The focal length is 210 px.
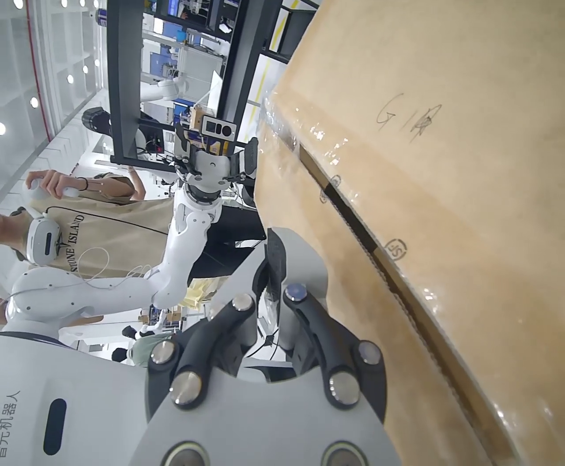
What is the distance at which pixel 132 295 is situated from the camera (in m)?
0.505

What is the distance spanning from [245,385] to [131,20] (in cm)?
85.1

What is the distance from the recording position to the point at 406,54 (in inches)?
4.59

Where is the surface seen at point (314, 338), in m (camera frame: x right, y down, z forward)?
(0.012, 0.035, 0.071)

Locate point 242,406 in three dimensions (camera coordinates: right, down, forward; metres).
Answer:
(-0.010, 0.047, 0.057)

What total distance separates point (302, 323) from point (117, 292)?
0.565 m

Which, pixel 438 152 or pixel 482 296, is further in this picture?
pixel 438 152

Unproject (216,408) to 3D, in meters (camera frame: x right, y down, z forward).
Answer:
(-0.017, 0.047, 0.057)

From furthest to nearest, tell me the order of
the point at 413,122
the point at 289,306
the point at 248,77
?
1. the point at 248,77
2. the point at 413,122
3. the point at 289,306

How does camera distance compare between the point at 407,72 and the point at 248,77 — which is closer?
the point at 407,72

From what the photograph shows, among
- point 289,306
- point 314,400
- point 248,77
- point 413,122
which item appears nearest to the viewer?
point 314,400

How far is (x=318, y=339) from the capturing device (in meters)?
0.071

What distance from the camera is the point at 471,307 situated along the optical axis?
3.00 inches

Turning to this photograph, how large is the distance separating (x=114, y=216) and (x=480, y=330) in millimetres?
962

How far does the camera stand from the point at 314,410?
57 millimetres

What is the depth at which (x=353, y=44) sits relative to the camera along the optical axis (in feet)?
0.499

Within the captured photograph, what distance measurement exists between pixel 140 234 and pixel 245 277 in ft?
2.691

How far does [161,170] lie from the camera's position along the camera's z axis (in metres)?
0.665

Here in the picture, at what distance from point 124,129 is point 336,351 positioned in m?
0.805

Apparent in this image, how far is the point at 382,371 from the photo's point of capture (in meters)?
0.065

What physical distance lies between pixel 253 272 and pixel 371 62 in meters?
0.161

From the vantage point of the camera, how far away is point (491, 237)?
73 mm

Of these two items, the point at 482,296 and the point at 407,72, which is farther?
the point at 407,72
